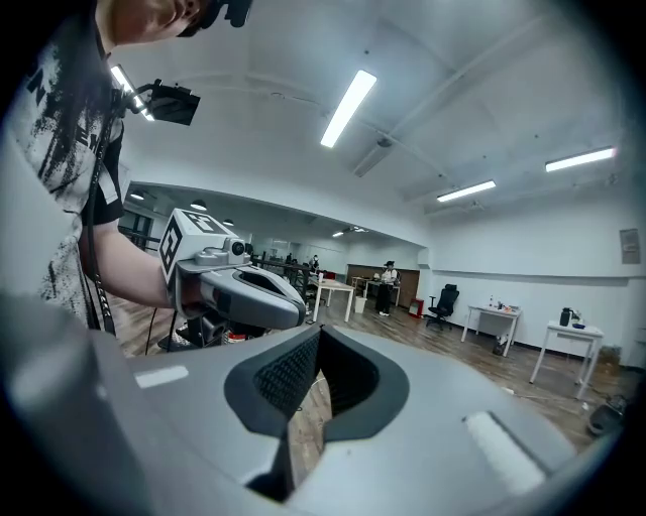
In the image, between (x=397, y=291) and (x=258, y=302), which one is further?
(x=397, y=291)

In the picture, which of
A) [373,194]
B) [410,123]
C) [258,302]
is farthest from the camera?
[373,194]

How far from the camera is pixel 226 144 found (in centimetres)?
274.1

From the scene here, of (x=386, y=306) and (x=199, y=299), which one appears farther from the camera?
(x=386, y=306)

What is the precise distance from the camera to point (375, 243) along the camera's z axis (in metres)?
5.985

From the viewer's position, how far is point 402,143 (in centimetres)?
228.1

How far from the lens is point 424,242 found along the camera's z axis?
428.3 cm

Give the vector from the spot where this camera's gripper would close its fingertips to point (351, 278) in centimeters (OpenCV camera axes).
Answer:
(103.3, 94.1, 539.5)

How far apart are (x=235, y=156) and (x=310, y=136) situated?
1735 millimetres

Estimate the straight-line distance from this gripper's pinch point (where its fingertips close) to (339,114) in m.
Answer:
2.205

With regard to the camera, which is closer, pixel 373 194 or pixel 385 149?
pixel 385 149

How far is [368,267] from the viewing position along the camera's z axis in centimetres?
562.6

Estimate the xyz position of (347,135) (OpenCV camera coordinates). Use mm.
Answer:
(499, -2430, 2723)

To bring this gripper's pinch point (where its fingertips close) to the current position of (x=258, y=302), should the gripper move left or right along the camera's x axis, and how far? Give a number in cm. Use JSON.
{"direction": "left", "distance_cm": 5.1}

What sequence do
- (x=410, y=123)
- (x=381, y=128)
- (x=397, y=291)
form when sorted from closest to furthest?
(x=410, y=123) → (x=381, y=128) → (x=397, y=291)

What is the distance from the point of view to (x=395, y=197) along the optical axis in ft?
13.131

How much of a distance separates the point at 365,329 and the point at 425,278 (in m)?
2.977

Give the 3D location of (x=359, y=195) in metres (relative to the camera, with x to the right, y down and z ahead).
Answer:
(0.905, -1.427, 3.657)

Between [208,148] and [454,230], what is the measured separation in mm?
6900

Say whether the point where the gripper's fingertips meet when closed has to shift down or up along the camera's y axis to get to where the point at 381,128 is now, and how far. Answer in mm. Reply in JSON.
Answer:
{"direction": "up", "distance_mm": 2331}

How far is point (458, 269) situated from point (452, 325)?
1.566m

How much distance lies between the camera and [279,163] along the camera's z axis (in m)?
3.106

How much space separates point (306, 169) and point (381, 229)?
92.82 inches

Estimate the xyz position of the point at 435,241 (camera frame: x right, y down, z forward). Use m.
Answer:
(3.631, -0.334, 4.320)

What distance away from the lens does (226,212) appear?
16.211 ft

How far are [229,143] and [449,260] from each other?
657.2 cm

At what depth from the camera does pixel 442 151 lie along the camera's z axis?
2283 mm
